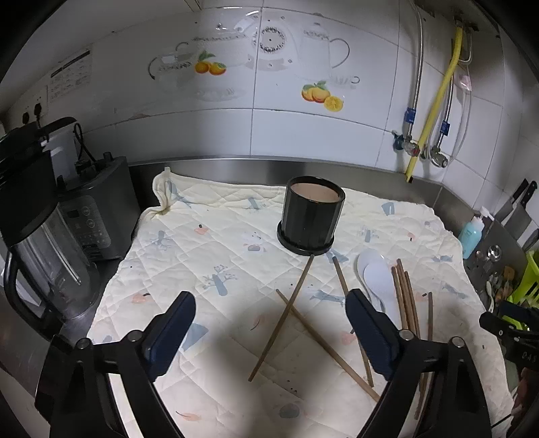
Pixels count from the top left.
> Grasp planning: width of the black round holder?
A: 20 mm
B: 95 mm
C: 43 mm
B
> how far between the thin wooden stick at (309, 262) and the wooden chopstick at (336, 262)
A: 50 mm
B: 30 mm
A
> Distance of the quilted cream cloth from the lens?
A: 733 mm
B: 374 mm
B
